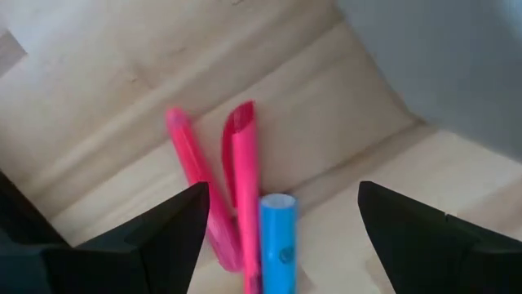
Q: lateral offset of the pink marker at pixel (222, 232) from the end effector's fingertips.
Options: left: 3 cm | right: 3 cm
left: 3 cm

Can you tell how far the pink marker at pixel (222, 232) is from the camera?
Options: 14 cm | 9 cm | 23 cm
14 cm

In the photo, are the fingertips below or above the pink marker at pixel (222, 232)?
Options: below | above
above

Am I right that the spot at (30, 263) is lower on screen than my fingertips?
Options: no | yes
yes

